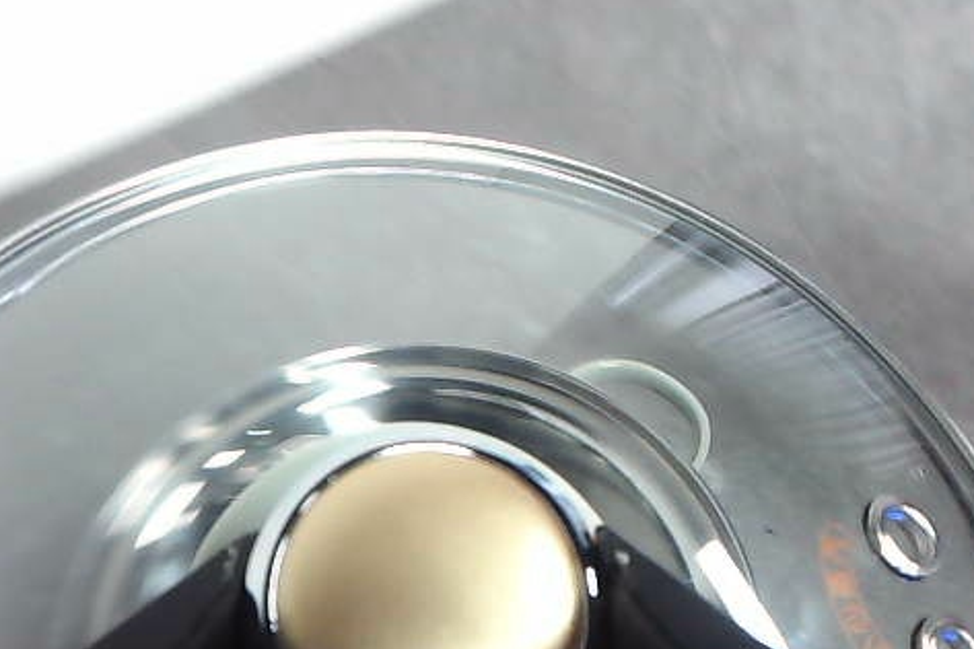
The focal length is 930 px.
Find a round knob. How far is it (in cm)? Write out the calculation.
Pixel: (431, 571)
Endpoints: (276, 603), (585, 603)
Apparent size = 585 - 276 = 309 px
Actual size: about 3.6 cm
Distance from the camera = focal length * actual size / apparent size = 930 * 3.6 / 309 = 10.8 cm
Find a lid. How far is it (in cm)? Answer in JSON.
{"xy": [31, 458], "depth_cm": 42.2}
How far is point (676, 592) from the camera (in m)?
0.110
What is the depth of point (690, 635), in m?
0.098
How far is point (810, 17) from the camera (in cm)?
80.4
